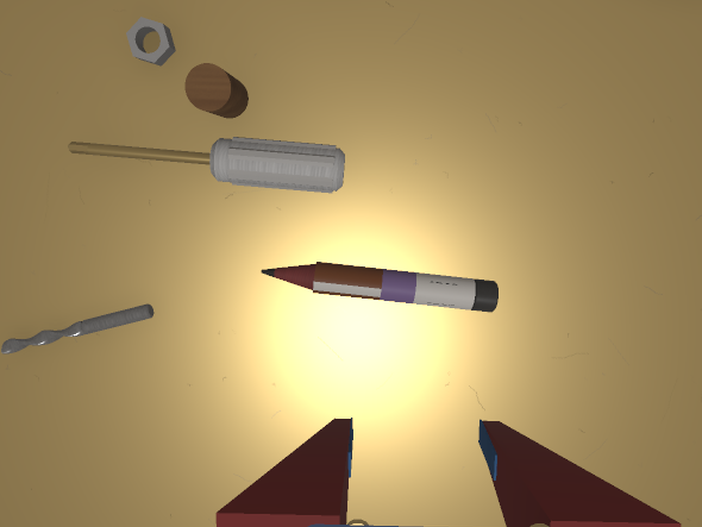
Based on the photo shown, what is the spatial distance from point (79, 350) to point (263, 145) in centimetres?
16.3

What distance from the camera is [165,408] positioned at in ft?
1.03

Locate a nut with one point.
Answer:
(139, 35)

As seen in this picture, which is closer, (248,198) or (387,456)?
(248,198)

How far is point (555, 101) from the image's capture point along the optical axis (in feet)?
0.92

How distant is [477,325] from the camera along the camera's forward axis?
11.99 inches

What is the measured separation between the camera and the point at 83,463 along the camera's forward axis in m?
0.32

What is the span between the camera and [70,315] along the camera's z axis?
0.997ft

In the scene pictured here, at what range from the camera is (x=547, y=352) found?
307 mm

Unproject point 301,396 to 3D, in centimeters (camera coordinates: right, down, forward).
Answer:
(-2.9, 7.8, 31.3)

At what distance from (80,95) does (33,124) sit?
0.03 m

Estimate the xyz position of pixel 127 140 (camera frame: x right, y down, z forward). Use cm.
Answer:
(-12.0, -6.6, 28.5)

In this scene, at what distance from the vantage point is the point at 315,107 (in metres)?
0.28

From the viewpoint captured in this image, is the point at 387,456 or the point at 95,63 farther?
the point at 387,456

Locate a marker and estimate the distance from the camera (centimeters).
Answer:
(392, 286), 28.3 centimeters

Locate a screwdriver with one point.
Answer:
(249, 162)

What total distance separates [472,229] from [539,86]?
0.08 meters

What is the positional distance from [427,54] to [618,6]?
99 mm

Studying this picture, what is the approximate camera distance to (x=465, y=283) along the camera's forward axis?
285mm

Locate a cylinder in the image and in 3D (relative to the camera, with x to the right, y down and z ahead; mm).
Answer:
[215,91], at (-61, -78, 241)

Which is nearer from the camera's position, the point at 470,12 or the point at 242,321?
the point at 470,12
